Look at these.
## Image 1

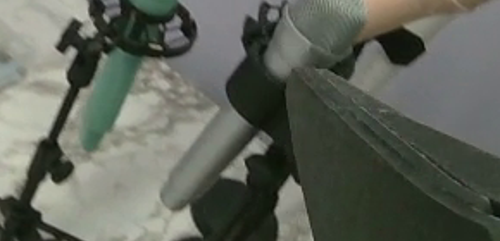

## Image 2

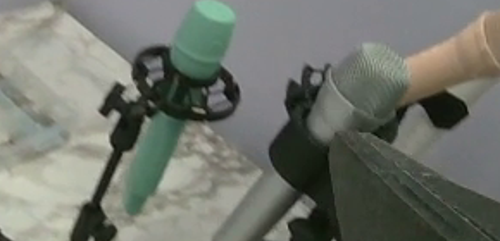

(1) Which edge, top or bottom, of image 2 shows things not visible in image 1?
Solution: top
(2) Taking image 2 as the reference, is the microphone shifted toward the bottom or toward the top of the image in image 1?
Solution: toward the top
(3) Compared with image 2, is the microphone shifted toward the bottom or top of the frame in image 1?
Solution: top
